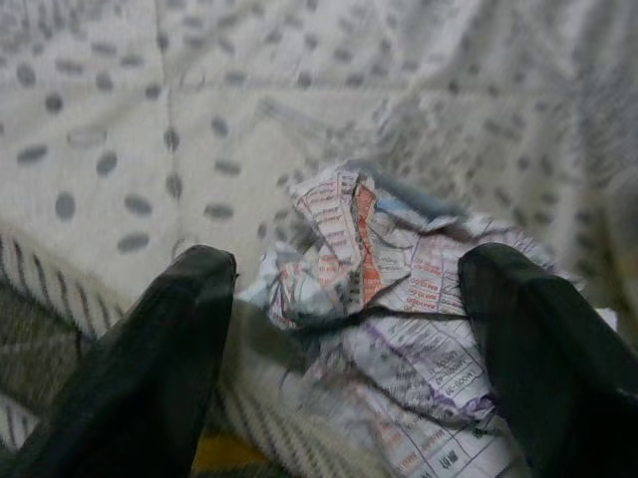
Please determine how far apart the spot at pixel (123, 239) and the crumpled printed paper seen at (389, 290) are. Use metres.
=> approx. 0.072 m
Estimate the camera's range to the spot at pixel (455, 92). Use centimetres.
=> approx. 17.7 cm
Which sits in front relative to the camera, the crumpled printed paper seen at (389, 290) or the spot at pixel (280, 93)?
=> the crumpled printed paper seen at (389, 290)
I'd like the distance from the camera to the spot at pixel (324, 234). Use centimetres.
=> approx. 10.1 cm
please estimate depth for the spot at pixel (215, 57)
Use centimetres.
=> approx. 15.1 cm
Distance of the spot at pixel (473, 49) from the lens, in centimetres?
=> approx. 19.5 cm
